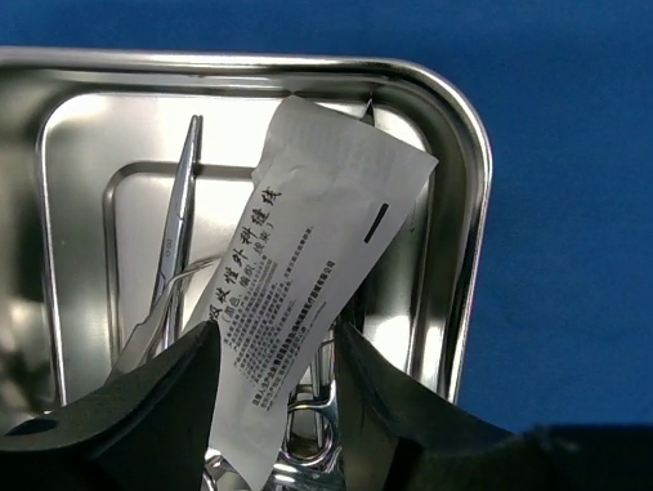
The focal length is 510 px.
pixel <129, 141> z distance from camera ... 0.178 metres
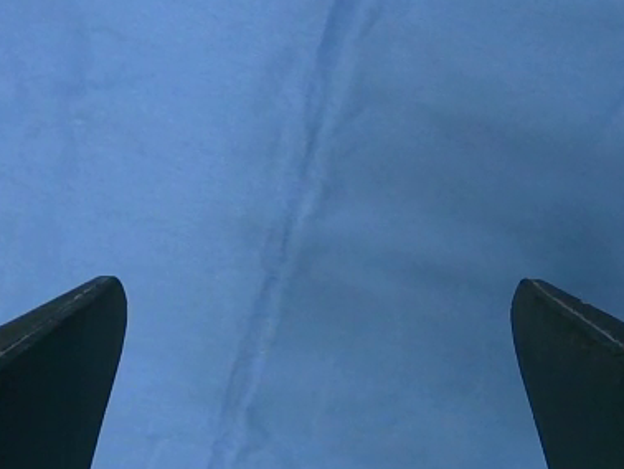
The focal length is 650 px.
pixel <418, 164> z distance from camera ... 0.226 metres
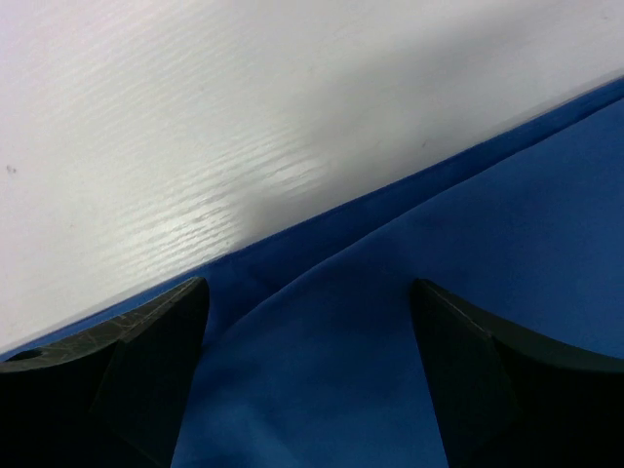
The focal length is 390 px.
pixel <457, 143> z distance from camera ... 0.149 metres
